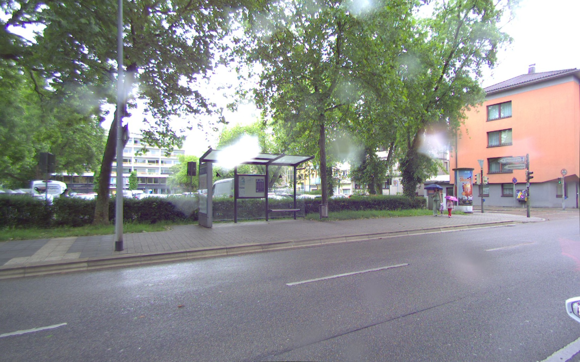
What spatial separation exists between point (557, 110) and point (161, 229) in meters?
34.7

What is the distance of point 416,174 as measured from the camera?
69.2 feet

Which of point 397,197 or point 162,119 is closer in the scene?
point 162,119

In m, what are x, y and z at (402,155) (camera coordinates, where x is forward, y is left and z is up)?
(21.41, -7.92, 1.90)

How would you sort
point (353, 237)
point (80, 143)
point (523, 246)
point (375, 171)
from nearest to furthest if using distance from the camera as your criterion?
1. point (523, 246)
2. point (353, 237)
3. point (375, 171)
4. point (80, 143)

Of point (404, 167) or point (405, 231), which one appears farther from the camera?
point (404, 167)

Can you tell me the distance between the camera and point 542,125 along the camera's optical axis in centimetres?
2840

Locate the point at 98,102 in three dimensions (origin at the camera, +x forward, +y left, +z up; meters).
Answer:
(21.08, 13.74, 5.49)

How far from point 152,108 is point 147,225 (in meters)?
7.05

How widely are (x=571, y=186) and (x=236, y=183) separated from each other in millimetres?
32355

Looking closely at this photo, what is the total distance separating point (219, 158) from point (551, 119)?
3166 centimetres

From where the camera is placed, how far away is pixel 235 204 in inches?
593

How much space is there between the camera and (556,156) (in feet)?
90.3

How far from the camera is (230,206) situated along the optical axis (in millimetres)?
14740

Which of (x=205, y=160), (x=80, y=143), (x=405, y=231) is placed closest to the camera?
(x=405, y=231)

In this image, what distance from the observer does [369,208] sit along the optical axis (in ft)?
63.1

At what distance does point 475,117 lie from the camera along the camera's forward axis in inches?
1315

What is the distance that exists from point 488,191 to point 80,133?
2403 inches

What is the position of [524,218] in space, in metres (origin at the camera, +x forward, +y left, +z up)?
(15.98, -12.46, -1.82)

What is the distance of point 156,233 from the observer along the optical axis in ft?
29.6

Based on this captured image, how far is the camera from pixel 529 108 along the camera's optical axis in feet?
96.1

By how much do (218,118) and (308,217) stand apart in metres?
6.08

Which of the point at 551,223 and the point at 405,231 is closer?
the point at 405,231
